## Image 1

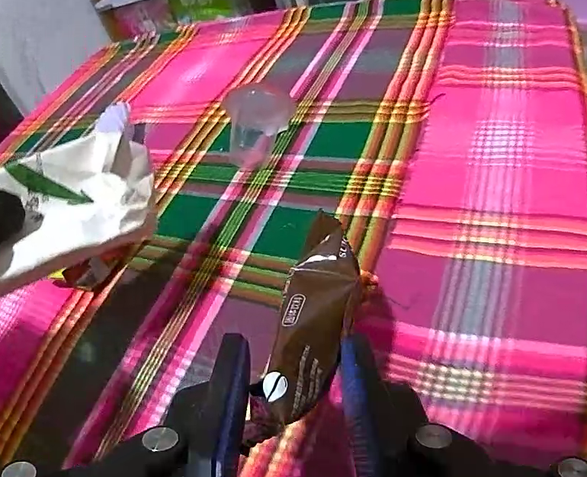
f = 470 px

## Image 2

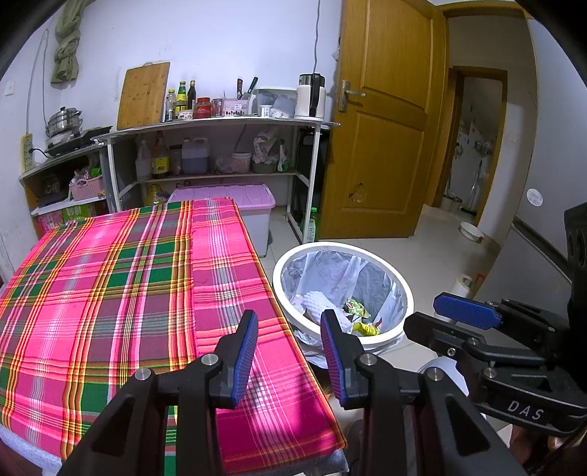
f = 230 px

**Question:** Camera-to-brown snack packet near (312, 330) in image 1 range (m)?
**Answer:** 0.129

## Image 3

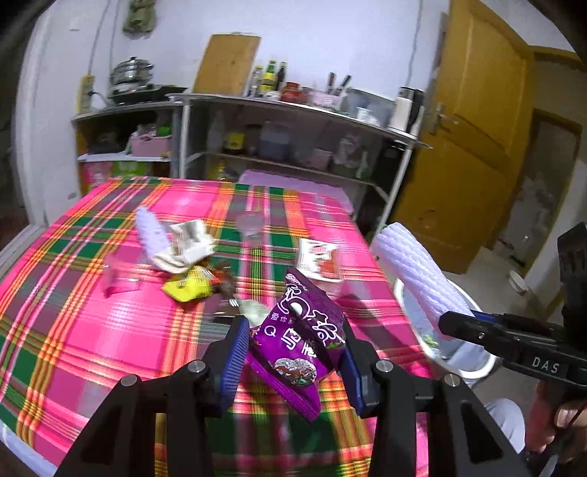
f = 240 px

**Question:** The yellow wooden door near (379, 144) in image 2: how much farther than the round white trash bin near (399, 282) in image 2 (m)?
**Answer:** 0.831

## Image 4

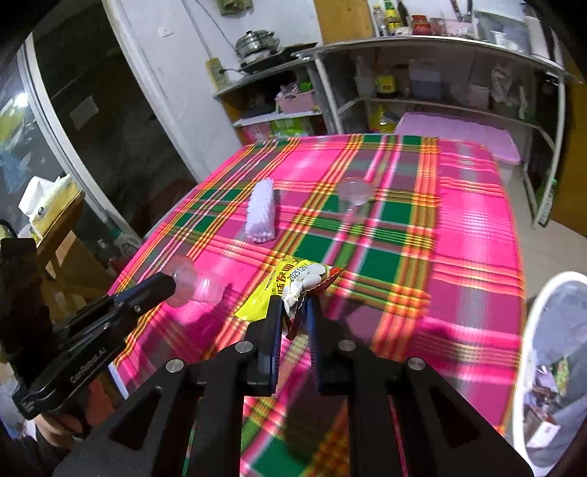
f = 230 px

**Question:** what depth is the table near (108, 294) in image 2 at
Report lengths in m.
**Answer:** 0.241

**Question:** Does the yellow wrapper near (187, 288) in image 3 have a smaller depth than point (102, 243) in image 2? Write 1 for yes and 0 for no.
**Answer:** 1

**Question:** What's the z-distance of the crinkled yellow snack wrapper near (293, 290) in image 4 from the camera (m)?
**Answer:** 0.120

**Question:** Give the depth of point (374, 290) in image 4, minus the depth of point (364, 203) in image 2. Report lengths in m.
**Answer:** -1.206

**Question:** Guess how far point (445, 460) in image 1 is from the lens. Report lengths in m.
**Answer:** 0.072

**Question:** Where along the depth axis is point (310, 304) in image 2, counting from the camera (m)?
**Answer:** 0.388

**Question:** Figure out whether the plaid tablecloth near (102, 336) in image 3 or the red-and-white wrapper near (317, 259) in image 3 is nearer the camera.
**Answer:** plaid tablecloth

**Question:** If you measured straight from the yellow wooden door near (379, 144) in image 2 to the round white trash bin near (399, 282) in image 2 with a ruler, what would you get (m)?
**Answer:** 1.095

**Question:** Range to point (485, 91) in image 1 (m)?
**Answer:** 0.272

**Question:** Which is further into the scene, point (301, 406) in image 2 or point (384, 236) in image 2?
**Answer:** point (384, 236) in image 2

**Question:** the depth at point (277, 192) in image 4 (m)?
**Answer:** 0.346

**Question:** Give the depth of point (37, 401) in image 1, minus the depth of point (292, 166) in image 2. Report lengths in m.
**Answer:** -1.192

